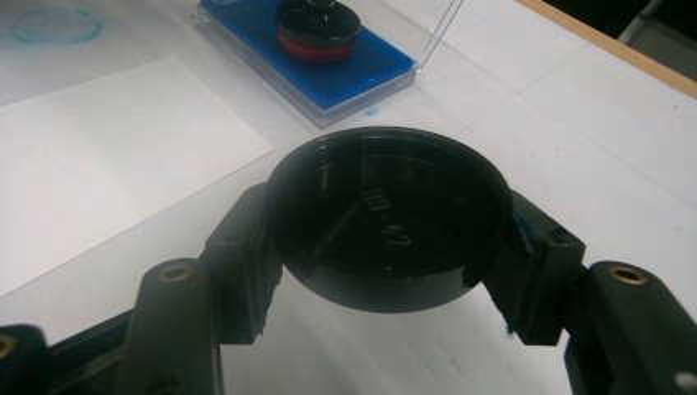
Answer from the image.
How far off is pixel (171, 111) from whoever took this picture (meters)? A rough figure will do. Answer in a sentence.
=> From the lens, pixel (171, 111) is about 0.20 m away.
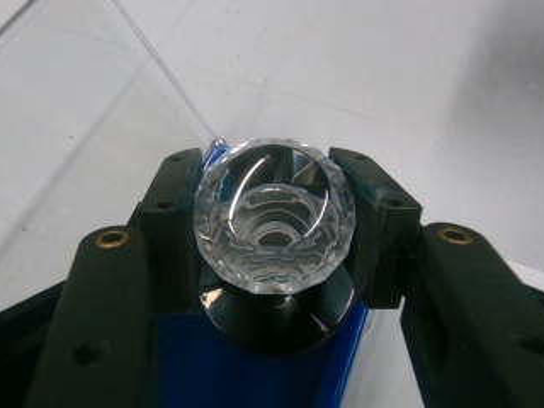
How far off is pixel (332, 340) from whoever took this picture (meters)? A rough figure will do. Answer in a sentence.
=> From the lens, pixel (332, 340) is about 0.13 m away.
